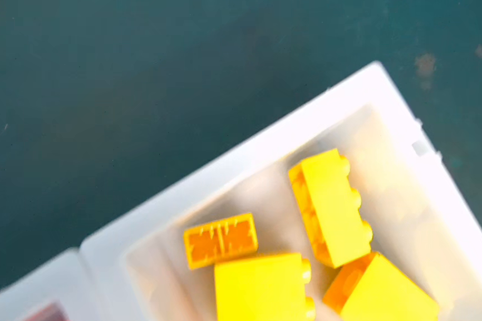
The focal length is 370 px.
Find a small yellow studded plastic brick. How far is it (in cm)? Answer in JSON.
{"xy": [263, 304], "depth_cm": 16.1}
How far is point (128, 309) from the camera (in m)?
0.112
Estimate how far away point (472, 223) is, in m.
0.134
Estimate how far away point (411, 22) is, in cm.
23.2
